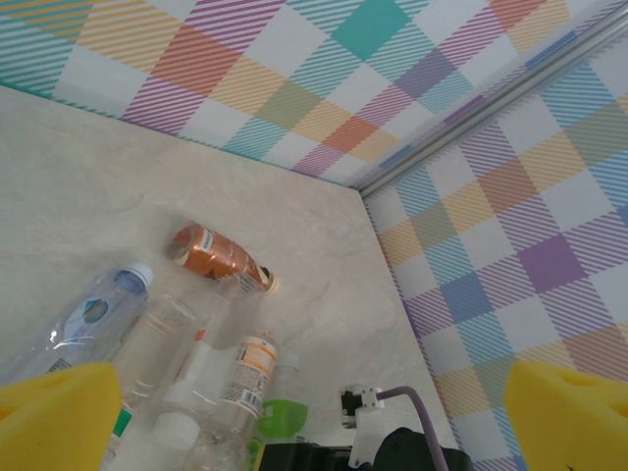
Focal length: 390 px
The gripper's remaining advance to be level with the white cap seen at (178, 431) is 16.4 cm.
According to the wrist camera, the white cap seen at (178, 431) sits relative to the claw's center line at 23.5 cm down.
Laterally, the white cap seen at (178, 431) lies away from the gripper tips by 11.7 cm left.
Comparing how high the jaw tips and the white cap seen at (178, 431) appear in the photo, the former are higher.
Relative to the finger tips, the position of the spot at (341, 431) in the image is lower.
